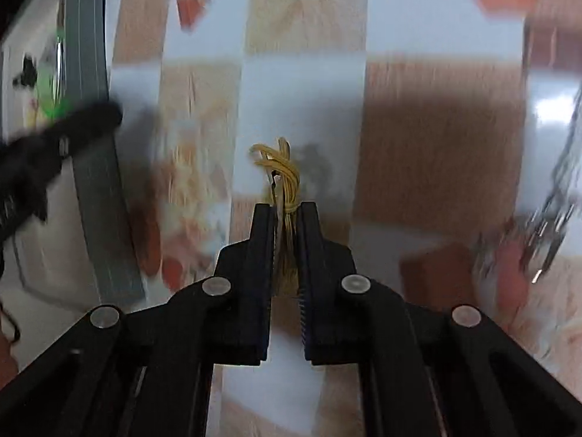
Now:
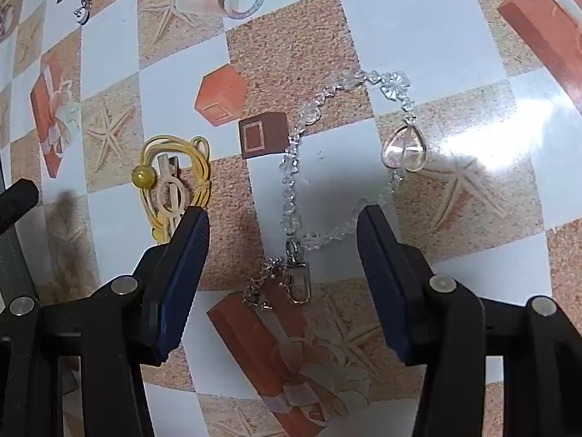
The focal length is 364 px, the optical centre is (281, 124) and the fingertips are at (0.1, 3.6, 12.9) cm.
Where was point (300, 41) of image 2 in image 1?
out of view
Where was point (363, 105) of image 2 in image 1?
out of view
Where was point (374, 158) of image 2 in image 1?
out of view
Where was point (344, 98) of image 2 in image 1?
out of view
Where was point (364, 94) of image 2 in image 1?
out of view
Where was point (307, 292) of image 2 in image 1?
[546, 264]
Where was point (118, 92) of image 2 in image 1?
out of view
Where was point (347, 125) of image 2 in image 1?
out of view
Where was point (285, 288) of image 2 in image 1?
[521, 252]
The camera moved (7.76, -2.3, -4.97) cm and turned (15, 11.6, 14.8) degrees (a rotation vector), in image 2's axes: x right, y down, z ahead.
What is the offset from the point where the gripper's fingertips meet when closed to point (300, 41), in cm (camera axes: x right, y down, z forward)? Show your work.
Match in image 1: out of view, so can't triangulate
Depth ≈ 17.2 cm
Right of the camera = (x − centre x) × depth ÷ focal length = (300 − 281) × 17.2 ÷ 364 = 0.9 cm
Down from the camera = (y − centre y) × depth ÷ focal length = (41 − 124) × 17.2 ÷ 364 = -3.9 cm
Offset = (right, down, depth) − fingertips = (0.9, -3.9, 17.2) − (0.1, 3.6, 12.9) = (0.8, -7.5, 4.3) cm
Would closing now pinch that exact spot? no
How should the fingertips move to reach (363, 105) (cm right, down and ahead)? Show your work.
Match in image 1: out of view, so can't triangulate
Depth ≈ 15.6 cm
Right of the camera = (x − centre x) × depth ÷ focal length = (363 − 281) × 15.6 ÷ 364 = 3.5 cm
Down from the camera = (y − centre y) × depth ÷ focal length = (105 − 124) × 15.6 ÷ 364 = -0.8 cm
Offset = (right, down, depth) − fingertips = (3.5, -0.8, 15.6) − (0.1, 3.6, 12.9) = (3.4, -4.4, 2.7) cm
Would closing now pinch that exact spot? no
